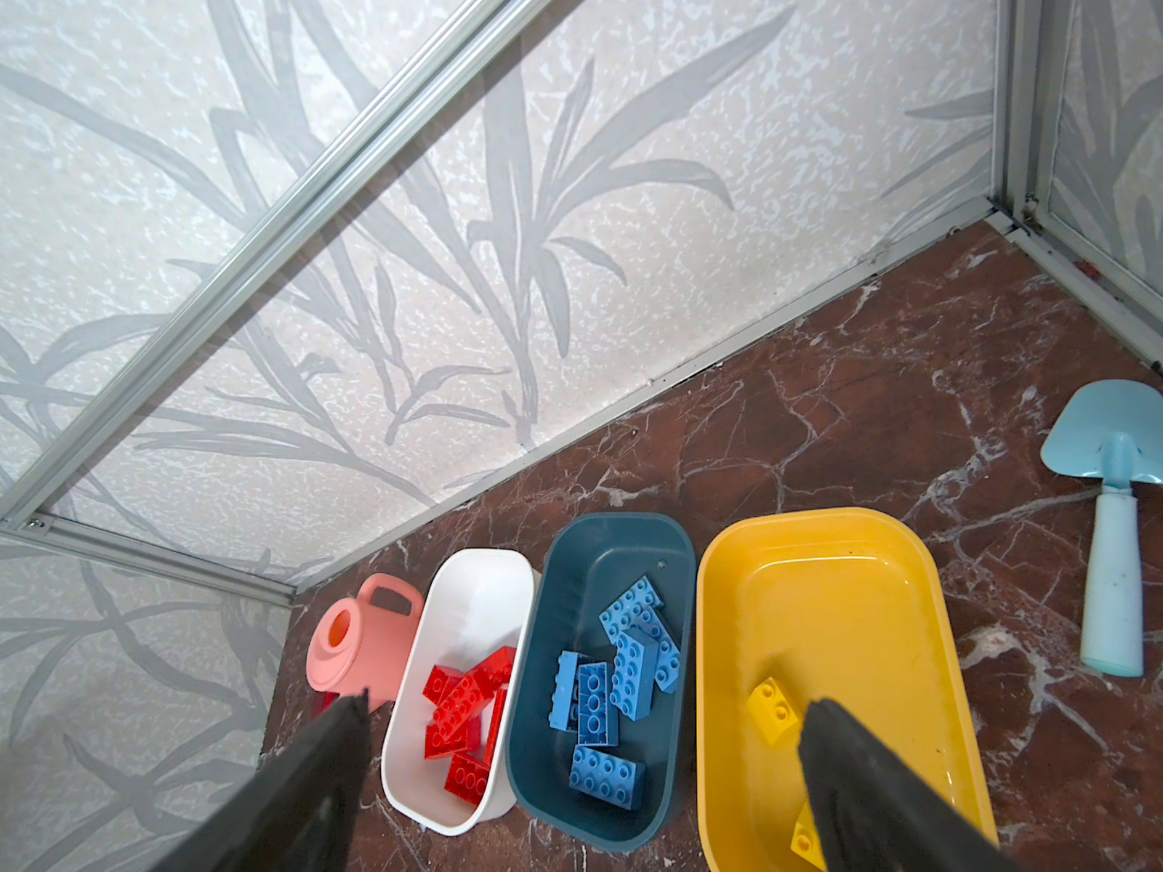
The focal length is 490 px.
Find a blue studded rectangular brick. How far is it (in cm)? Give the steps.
Position in the image: (608, 776)
Endpoints: (572, 767), (642, 788)
Apparent size = sqrt((642 - 572)^2 + (788 - 767)^2) = 73 px
Physical size ≈ 6.6 cm
Distance from the camera = focal length * physical size / apparent size = 490 * 6.6 / 73 = 44.3 cm
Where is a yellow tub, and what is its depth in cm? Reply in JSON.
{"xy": [821, 601], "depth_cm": 40.3}
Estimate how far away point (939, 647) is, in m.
0.32
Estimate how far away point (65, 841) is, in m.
0.61
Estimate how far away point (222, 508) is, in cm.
74.0
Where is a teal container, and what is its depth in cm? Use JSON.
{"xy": [613, 546], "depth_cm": 53.4}
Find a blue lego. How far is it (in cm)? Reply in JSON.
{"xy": [637, 649], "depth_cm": 42.7}
